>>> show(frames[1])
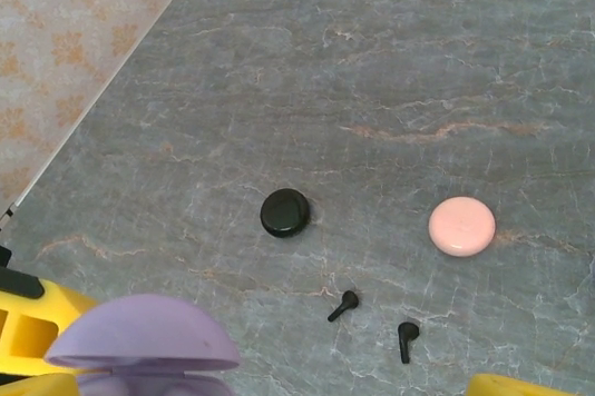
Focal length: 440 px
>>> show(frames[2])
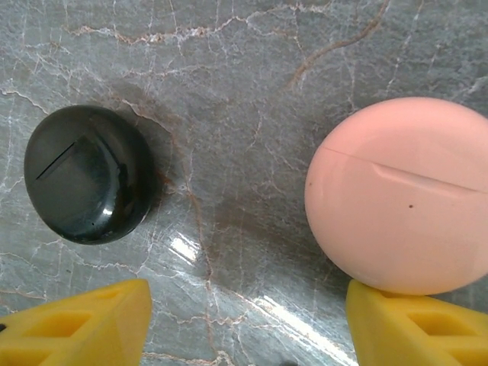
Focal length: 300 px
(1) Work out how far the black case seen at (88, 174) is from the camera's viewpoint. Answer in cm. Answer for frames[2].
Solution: Estimated at 9.7 cm.
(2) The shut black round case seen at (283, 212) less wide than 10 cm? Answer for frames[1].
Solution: yes
